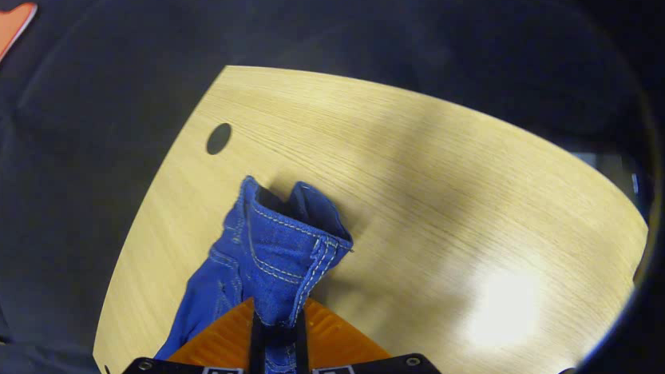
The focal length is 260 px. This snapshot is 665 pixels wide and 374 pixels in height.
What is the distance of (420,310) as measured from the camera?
155mm

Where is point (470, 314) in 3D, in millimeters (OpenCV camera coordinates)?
(102, 95, 137)

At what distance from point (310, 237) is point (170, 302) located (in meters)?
0.285

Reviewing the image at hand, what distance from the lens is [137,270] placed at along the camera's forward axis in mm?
328

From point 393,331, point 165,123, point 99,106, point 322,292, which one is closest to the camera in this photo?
point 393,331

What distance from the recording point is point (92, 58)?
0.186 meters

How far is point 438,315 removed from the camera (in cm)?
14.7

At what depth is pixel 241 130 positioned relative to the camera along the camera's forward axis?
0.308 meters

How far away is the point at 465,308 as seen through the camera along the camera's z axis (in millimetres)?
141

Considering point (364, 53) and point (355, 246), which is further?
point (364, 53)

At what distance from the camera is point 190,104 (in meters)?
0.375

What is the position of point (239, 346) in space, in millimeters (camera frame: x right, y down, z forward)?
(-34, 76, 82)

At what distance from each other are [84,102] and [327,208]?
0.373m

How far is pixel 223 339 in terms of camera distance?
0.085 metres

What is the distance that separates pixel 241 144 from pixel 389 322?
0.271 meters

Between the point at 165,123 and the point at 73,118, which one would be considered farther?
the point at 165,123

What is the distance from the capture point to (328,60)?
427 millimetres

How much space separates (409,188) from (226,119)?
10.89 inches

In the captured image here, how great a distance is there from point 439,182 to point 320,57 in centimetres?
37.4

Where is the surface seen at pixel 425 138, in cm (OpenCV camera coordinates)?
(7.9, -4.4, 19.8)

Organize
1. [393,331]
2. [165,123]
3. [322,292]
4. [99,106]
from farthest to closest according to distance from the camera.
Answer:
[165,123] > [99,106] > [322,292] > [393,331]

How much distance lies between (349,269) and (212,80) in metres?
0.415

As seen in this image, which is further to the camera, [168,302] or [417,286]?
[168,302]
